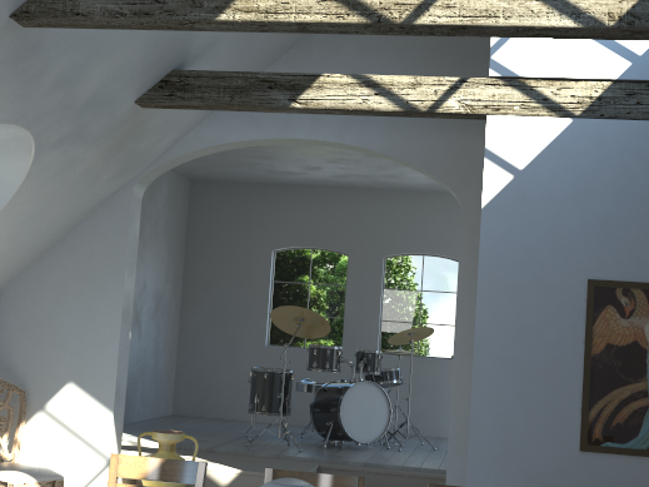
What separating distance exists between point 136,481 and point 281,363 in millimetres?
4549

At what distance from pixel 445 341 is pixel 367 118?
5540 millimetres

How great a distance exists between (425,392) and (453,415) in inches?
204

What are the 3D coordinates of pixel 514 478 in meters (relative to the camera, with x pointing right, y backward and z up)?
(1.16, -6.84, -1.44)

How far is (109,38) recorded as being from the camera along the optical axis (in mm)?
6423

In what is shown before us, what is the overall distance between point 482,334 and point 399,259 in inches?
263

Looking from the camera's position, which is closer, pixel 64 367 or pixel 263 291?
pixel 64 367

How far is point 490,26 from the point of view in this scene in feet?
16.9

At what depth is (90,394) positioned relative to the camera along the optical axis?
339 inches

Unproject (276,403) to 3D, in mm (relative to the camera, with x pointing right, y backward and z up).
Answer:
(-484, -11256, -1624)

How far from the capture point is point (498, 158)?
7.03 m

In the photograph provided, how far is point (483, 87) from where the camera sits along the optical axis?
7097 mm

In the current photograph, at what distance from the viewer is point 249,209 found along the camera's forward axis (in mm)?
13860

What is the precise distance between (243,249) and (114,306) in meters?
5.24

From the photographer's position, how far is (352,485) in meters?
5.03

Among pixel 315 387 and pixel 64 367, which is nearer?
pixel 64 367

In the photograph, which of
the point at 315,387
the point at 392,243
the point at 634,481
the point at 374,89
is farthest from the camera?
the point at 392,243

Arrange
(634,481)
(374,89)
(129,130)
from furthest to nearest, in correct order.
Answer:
(129,130)
(374,89)
(634,481)

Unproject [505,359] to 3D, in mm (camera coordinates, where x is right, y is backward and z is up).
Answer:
(1123, -6907, -721)

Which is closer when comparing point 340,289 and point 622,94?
point 622,94

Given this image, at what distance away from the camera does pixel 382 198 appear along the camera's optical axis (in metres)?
13.6

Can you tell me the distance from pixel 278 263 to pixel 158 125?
19.3 feet

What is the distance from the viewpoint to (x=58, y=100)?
6656 millimetres
